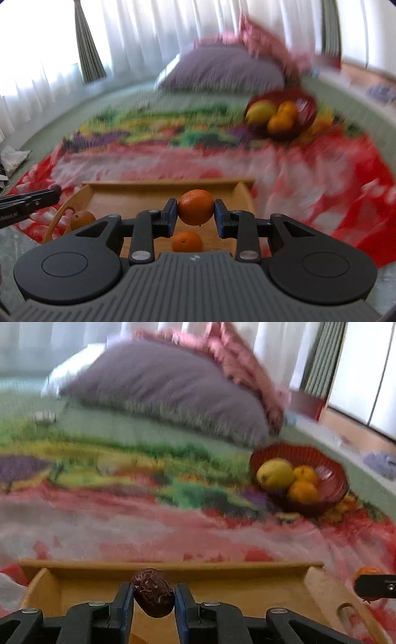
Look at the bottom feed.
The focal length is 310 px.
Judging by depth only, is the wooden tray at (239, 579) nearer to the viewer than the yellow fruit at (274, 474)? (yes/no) yes
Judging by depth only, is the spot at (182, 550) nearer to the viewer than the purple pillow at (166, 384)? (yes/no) yes
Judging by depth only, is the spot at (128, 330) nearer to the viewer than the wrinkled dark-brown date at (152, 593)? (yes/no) no
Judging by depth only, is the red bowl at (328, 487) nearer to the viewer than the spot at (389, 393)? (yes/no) yes
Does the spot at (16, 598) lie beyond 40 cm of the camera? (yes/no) no
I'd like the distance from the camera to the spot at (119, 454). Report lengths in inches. 22.1
